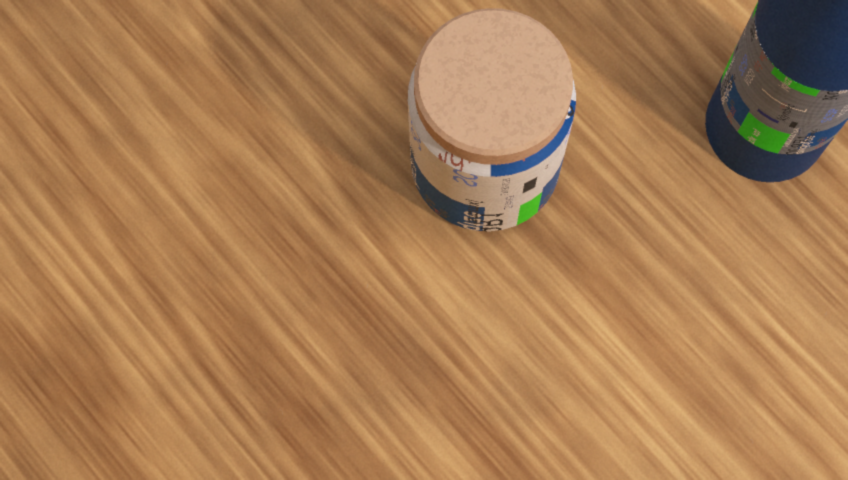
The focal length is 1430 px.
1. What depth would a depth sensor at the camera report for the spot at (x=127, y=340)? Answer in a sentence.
In camera coordinates, the spot at (x=127, y=340) has a depth of 674 mm.
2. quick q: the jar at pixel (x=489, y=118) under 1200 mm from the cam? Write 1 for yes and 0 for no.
1
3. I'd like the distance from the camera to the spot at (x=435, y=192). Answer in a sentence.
The z-distance from the camera to the spot at (x=435, y=192) is 655 mm.
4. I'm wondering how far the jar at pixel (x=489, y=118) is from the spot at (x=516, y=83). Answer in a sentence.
The direct distance between the spot at (x=516, y=83) and the jar at pixel (x=489, y=118) works out to 19 mm.
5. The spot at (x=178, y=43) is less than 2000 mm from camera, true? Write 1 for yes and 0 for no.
1
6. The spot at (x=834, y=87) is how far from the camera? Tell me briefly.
The scene depth at the spot at (x=834, y=87) is 580 mm.
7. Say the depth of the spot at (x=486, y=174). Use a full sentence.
The distance between the camera and the spot at (x=486, y=174) comes out to 605 mm.
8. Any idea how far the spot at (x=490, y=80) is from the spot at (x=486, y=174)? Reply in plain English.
Straight-line distance, the spot at (x=490, y=80) to the spot at (x=486, y=174): 40 mm.
